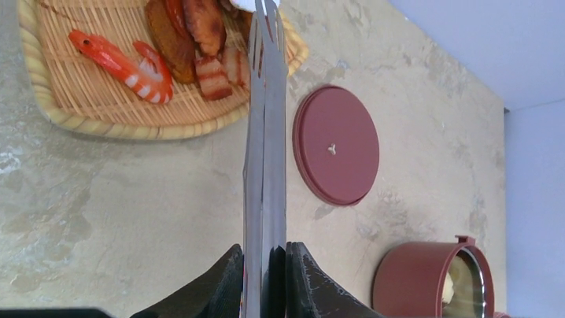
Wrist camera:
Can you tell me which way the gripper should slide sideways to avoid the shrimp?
Right
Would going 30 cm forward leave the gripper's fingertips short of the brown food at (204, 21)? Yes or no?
No
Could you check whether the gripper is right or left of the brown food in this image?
Right
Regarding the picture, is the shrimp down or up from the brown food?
Down
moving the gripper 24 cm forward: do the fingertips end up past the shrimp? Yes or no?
Yes
